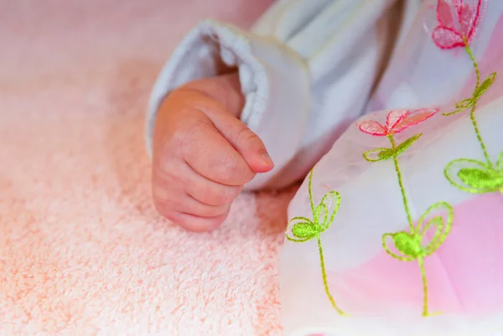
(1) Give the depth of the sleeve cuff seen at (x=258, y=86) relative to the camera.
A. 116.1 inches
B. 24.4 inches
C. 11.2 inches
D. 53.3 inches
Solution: C. 11.2 inches
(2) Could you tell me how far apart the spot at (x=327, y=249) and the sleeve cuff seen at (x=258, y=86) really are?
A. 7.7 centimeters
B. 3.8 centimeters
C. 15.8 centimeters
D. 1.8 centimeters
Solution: A. 7.7 centimeters
